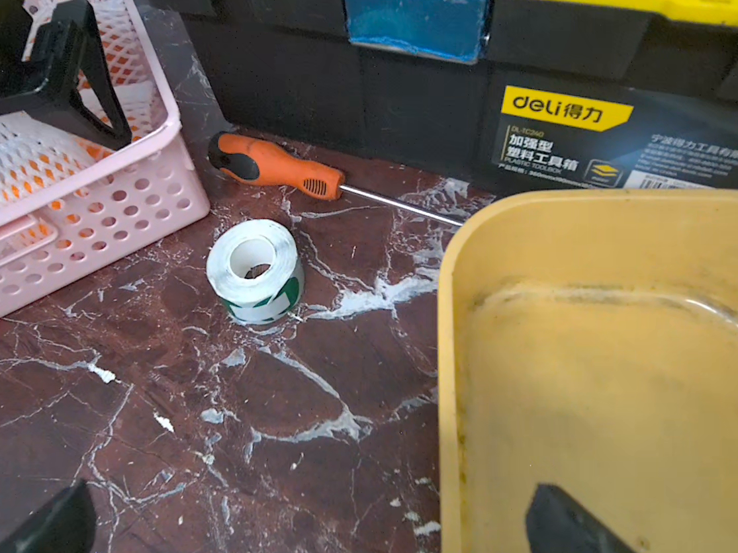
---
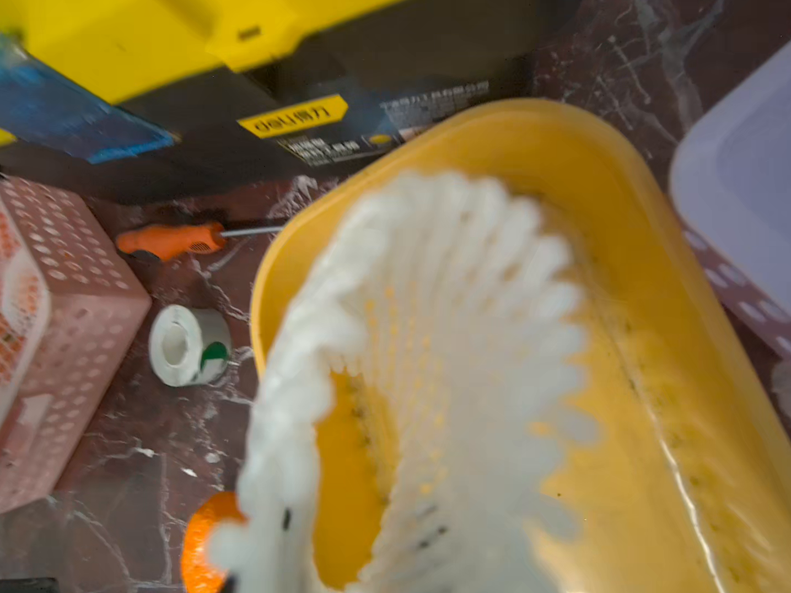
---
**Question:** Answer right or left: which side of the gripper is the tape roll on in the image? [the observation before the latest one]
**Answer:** left

